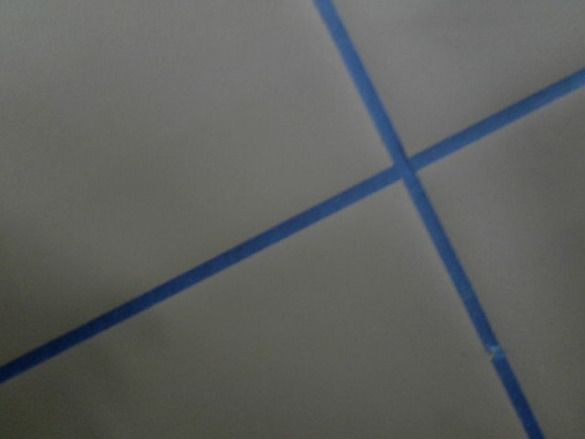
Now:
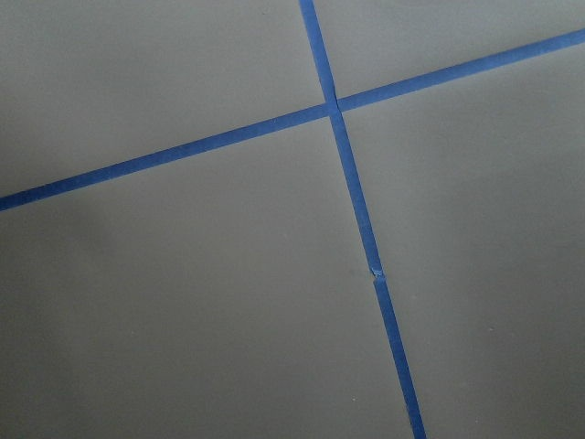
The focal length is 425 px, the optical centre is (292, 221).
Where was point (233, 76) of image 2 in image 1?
[280, 156]
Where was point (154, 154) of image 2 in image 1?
[203, 265]
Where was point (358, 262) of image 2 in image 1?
[469, 341]
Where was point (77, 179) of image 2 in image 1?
[117, 313]
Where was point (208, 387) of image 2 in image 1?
out of view
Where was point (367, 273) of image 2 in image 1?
[482, 352]
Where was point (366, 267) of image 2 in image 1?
[480, 345]
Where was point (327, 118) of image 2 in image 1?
[400, 182]
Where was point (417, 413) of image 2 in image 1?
out of view
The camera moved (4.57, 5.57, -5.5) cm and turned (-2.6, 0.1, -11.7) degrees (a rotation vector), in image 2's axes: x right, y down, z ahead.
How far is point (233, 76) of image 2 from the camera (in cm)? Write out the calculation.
Match in image 1: (280, 156)
Lens distortion: small
Without the rotation = (280, 156) rotated by (2.6, -0.1, 11.7) degrees = (295, 135)
Shift in x = 295 − 233 = 62 px
Pixels from centre = 295 − 292 = 3 px
Depth = (focal length × move right − pixels from centre × move ahead) ÷ shift = (425 × 4.57 − 3 × (-5.5)) ÷ 62 = (1942.25 − (-16.5)) ÷ 62 = 1958.75 ÷ 62 = 31.6 cm
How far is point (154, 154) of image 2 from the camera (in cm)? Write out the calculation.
Match in image 1: (203, 265)
Lens distortion: small
Without the rotation = (203, 265) rotated by (2.6, -0.1, 11.7) degrees = (197, 227)
Shift in y = 227 − 154 = 73 px
Pixels from centre = 227 − 221 = 6 px
Depth = (focal length × move down − pixels from centre × move ahead) ÷ shift = (425 × 5.57 − 6 × (-5.5)) ÷ 73 = (2367.25 − (-33)) ÷ 73 = 2400.25 ÷ 73 = 32.9 cm
